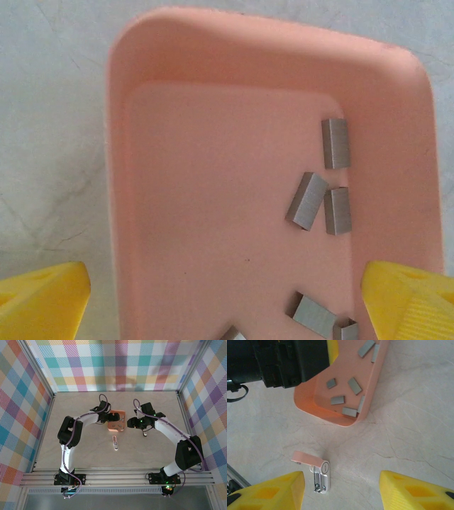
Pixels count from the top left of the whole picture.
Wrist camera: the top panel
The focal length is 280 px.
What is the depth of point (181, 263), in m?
0.12
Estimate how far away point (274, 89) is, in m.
0.13
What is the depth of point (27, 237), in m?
0.10
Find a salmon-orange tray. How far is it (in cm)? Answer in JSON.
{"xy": [213, 64], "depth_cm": 10.3}
